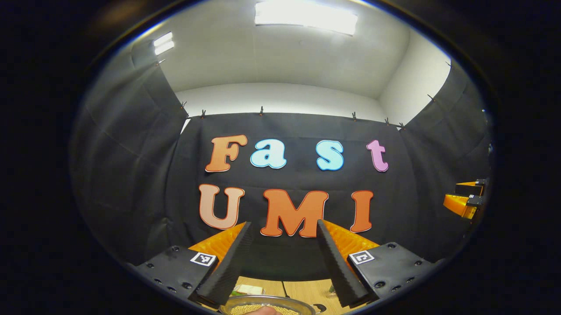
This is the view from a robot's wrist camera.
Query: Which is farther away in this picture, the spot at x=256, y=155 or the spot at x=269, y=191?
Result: the spot at x=256, y=155
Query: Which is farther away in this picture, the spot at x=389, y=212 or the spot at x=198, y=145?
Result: the spot at x=198, y=145
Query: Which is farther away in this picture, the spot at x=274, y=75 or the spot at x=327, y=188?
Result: the spot at x=274, y=75
